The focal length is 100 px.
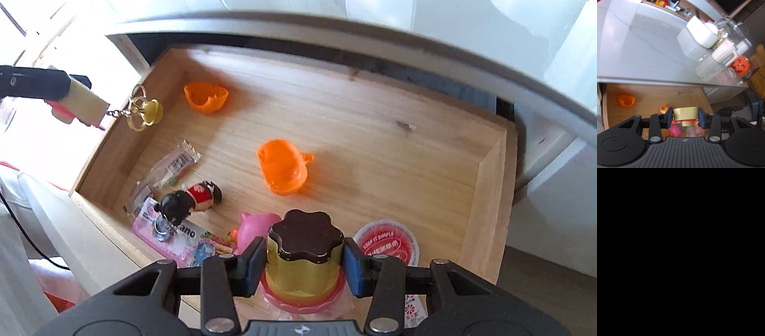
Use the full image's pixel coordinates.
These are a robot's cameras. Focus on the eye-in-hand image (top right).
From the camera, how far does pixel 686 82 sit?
0.253m

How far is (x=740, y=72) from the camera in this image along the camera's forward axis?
0.573 metres

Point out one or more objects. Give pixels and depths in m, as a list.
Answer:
- orange pumpkin bucket (740, 65): 0.547 m
- countertop (637, 43): 0.223 m
- pale yellow keychain block (685, 113): 0.123 m

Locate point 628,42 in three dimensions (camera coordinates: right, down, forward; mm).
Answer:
(-129, -102, 209)

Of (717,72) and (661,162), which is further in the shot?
(717,72)

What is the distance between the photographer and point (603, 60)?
144mm

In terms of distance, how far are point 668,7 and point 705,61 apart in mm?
1486

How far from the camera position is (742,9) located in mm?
1470

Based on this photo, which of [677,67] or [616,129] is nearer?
[616,129]

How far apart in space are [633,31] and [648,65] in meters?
0.135

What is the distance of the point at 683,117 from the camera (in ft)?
0.401

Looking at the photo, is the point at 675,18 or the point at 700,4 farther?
the point at 700,4

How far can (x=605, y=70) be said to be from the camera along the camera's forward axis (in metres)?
0.139

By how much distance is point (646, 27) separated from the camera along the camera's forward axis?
295mm

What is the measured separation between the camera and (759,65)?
630mm

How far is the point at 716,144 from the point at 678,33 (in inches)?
18.13

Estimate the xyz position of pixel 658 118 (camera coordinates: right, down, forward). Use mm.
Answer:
(-22, 33, 91)

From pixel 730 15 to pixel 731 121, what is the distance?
2.418 meters
